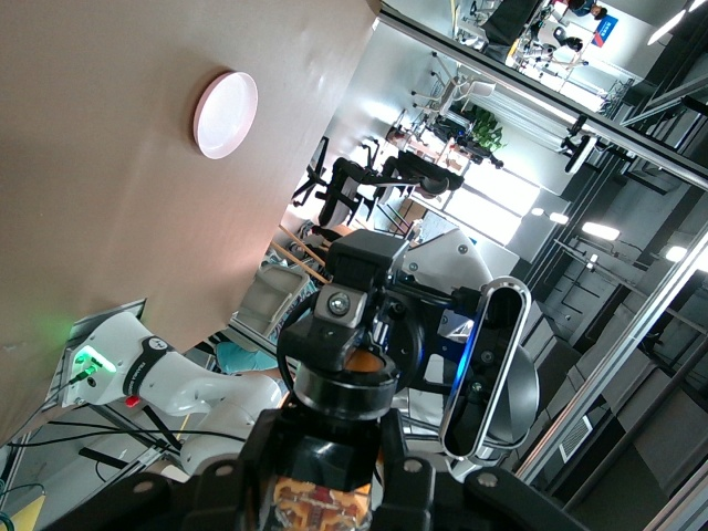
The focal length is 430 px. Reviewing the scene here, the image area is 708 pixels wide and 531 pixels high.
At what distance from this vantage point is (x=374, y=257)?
171 mm

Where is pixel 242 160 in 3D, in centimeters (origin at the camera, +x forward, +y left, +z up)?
(105.8, 28.4, 27.0)

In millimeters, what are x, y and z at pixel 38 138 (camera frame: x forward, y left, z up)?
(551, 414, 170)

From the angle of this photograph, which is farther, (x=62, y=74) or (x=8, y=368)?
(x=8, y=368)

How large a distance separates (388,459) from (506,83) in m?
1.522

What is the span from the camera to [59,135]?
1.884 ft

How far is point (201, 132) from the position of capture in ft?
2.737

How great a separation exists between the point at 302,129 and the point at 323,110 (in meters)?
0.120

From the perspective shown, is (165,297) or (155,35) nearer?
(155,35)

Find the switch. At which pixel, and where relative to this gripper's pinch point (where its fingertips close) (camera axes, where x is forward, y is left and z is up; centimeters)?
(321, 503), offset (-2.6, 0.1, -1.3)

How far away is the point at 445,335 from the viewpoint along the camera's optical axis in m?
0.253

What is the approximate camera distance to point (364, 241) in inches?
7.27

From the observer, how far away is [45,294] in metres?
0.705

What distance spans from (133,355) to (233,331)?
76.9 centimetres

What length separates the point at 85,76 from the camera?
0.565 m

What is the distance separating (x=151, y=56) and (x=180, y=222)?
39.4 centimetres

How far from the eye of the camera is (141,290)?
95.2 cm

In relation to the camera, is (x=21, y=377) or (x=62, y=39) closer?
(x=62, y=39)
